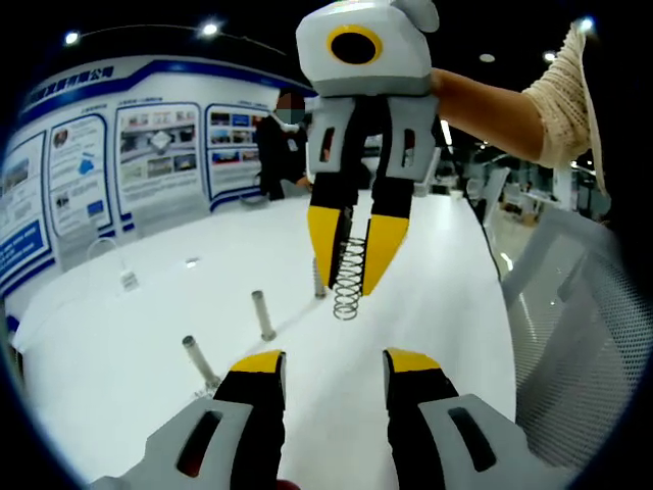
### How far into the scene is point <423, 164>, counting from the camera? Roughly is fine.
Around 103mm.

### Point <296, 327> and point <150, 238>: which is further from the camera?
Point <150, 238>.

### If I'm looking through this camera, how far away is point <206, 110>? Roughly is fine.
Around 1623mm.

